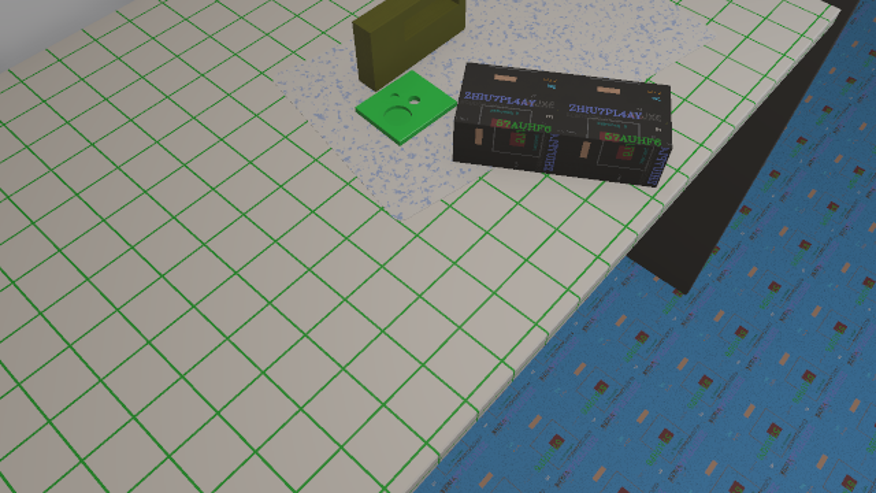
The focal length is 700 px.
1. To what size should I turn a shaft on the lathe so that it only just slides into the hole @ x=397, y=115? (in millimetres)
36 mm
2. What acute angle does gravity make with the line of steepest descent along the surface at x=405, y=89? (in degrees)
89°
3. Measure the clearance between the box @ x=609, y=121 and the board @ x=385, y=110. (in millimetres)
9 mm
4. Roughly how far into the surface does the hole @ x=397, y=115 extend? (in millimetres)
5 mm
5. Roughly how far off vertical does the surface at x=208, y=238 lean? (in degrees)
90°
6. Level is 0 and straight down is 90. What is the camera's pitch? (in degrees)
56°
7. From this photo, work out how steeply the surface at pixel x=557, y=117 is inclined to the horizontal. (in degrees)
0°
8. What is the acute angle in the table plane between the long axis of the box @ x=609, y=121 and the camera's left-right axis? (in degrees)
10°
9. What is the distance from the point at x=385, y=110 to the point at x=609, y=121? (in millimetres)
285 mm
